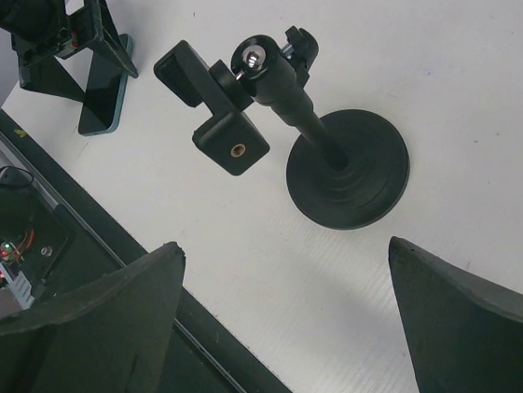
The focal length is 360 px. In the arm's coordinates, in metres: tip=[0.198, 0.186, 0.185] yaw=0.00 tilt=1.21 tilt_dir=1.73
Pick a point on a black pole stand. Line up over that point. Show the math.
Black pole stand: at (350, 181)
Where the gripper would land: (369, 282)
Offset right in the image ≈ -0.007 m
Offset up in the image ≈ 0.083 m
Image right, in the arm's axes = (cos(yaw), sin(yaw)) = (cos(0.00), sin(0.00)) = (1.000, 0.000)
Image up, in the arm's axes = (-sin(yaw), cos(yaw)) = (0.000, 1.000)
Move = offset right × image right + offset up × image up = -0.007 × (1.000, 0.000) + 0.083 × (0.000, 1.000) = (-0.007, 0.083) m
New position = tip + move = (0.198, 0.186) + (-0.007, 0.083) = (0.191, 0.269) m
Length of the move = √((-0.007)² + 0.083²) = 0.083 m
Lined up before moving (within 0.02 m)? 0.083 ≥ 0.02, so no
